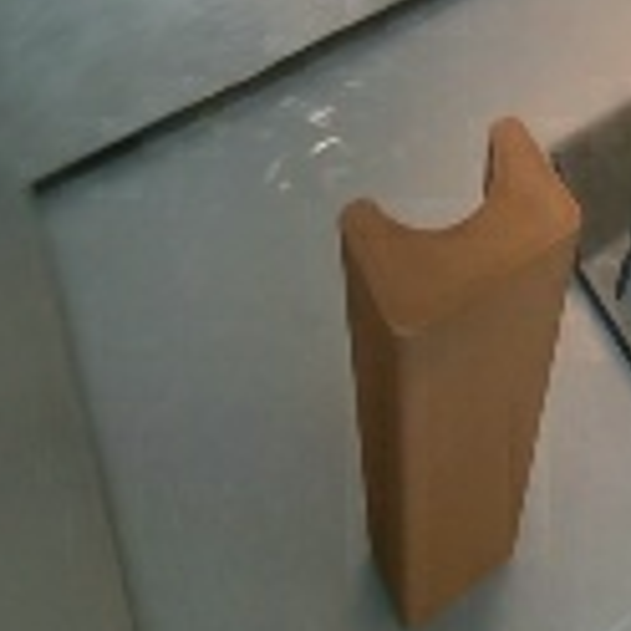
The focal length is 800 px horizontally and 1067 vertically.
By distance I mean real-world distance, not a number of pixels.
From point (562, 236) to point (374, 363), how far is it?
0.162ft

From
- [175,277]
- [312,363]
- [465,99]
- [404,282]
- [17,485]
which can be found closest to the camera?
[404,282]

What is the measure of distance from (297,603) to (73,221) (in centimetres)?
17.4

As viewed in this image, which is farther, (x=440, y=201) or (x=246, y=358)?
(x=440, y=201)

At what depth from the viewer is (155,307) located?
357 millimetres

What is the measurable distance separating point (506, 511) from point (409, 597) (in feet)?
0.126

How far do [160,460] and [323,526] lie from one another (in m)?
0.069

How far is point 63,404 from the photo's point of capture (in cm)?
32.4

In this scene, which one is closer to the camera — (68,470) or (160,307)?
(68,470)

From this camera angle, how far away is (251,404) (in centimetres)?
33.2

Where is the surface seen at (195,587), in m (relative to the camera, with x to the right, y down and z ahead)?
(-0.043, 0.074, 0.304)

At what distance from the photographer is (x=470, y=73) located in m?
0.397

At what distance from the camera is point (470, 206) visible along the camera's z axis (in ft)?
1.191

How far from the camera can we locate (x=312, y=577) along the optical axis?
0.986 ft

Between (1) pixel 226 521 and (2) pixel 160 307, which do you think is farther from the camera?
(2) pixel 160 307

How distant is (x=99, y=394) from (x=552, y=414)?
18.5 centimetres

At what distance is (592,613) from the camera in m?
0.283

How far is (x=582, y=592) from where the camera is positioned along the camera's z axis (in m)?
0.286

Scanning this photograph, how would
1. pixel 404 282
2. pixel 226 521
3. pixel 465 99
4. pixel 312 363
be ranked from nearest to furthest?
pixel 404 282
pixel 226 521
pixel 312 363
pixel 465 99

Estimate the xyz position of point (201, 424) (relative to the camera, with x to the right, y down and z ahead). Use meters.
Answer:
(-0.045, 0.033, 0.331)

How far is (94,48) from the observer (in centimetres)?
37.9

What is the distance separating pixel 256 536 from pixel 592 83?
0.234m

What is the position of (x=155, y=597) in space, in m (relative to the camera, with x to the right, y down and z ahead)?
(-0.057, 0.077, 0.304)
